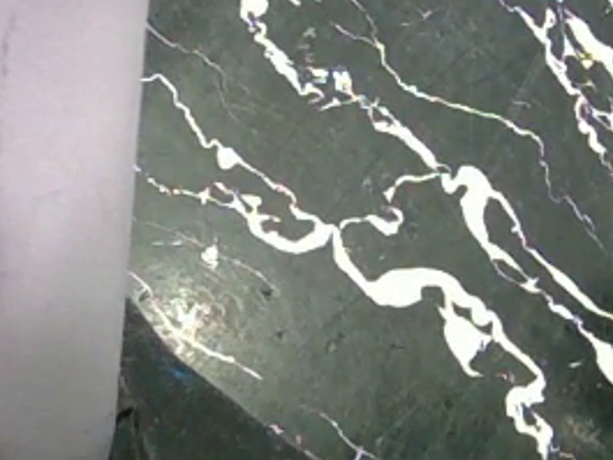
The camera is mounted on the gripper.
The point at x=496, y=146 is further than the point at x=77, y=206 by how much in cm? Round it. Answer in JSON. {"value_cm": 30}
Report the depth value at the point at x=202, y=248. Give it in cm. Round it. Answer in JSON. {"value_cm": 31}
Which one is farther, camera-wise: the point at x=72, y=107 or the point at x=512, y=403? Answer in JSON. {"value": "point at x=512, y=403"}
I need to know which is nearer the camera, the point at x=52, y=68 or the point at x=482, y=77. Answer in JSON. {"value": "point at x=52, y=68"}
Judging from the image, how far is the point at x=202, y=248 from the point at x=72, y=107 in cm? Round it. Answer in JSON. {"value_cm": 24}
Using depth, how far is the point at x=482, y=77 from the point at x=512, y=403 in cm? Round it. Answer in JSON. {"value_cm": 11}
